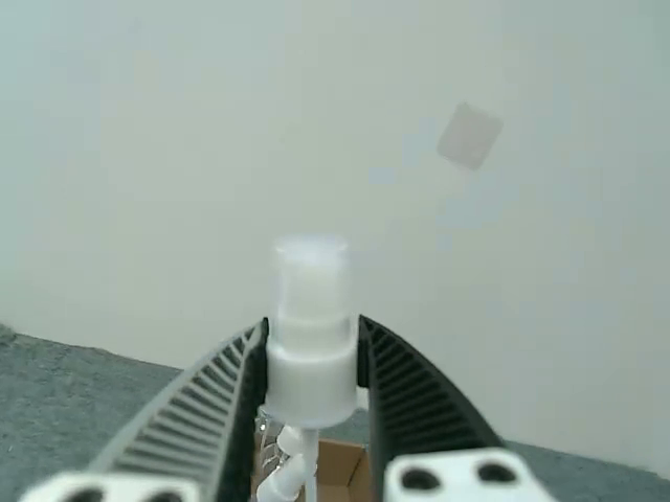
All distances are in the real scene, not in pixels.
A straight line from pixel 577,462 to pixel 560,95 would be fifty centimetres long.
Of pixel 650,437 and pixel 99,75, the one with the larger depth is pixel 650,437.
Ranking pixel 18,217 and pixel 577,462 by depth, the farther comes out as pixel 577,462.
